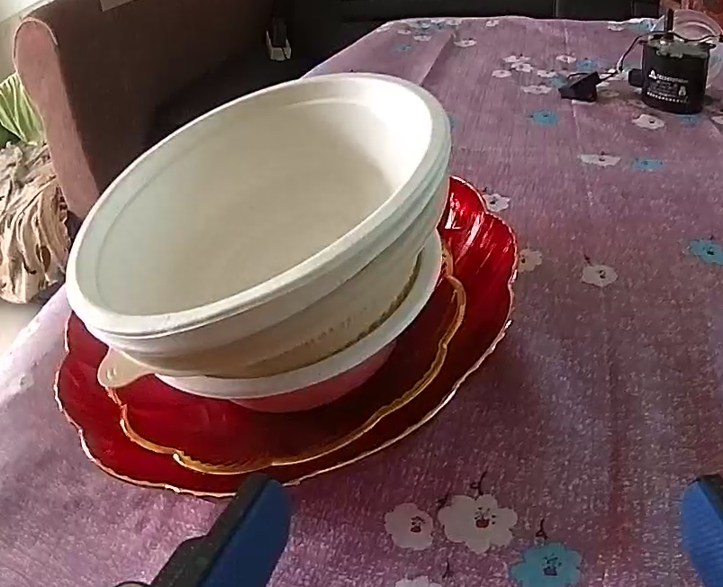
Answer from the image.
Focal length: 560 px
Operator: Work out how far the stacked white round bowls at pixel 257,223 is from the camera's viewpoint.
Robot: 24.9 centimetres
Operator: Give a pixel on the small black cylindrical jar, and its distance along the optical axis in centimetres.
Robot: 676,79, 37.9 centimetres
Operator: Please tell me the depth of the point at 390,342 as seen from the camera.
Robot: 19.0 centimetres
